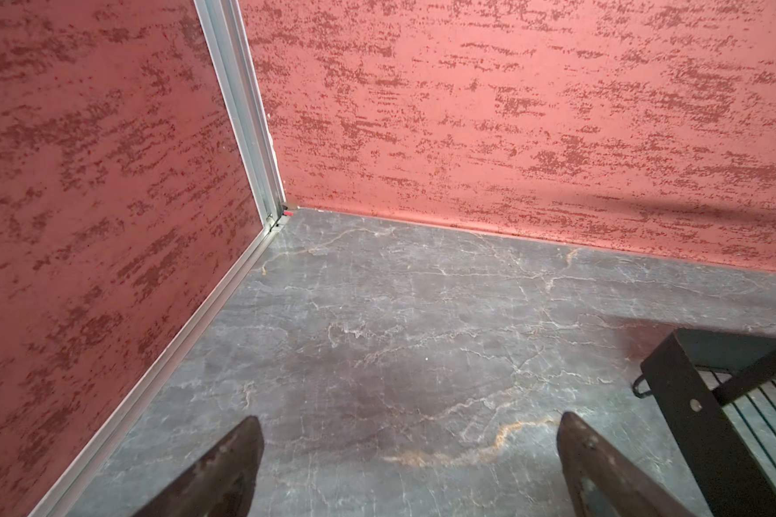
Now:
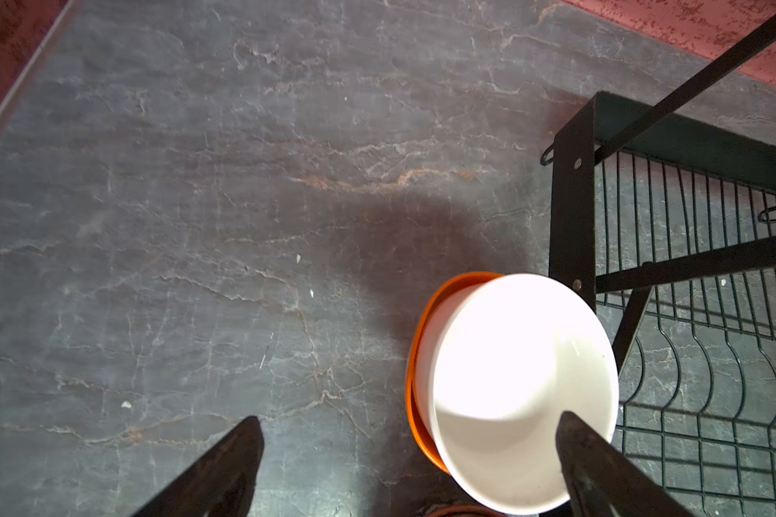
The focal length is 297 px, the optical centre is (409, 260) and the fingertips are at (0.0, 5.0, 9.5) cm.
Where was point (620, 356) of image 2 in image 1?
out of view
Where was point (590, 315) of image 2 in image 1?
out of view
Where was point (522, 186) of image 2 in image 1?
[629, 426]
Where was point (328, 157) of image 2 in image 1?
[419, 425]
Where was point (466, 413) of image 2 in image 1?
out of view
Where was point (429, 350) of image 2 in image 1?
out of view
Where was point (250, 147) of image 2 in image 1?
[344, 426]
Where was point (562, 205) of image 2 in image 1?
[702, 456]
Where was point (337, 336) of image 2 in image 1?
out of view
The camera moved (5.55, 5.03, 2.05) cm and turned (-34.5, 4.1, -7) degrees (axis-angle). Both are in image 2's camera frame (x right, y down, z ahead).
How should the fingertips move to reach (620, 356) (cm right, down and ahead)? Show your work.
Same point in image 1: out of view, so can't triangulate
Depth: about 17.6 cm
Right of the camera: about 12.5 cm
Down from the camera: about 5.3 cm
Offset = (right, down, depth) - fingertips = (12.5, 5.3, 17.6) - (0.0, 5.0, 9.5) = (12.5, 0.3, 8.1) cm
Between the fingers? no
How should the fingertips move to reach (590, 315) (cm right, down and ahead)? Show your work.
Same point in image 1: out of view, so can't triangulate
Depth: about 16.0 cm
Right of the camera: about 9.8 cm
Down from the camera: about 2.8 cm
Offset = (right, down, depth) - fingertips = (9.8, 2.8, 16.0) - (0.0, 5.0, 9.5) = (9.8, -2.2, 6.5) cm
Between the fingers? no
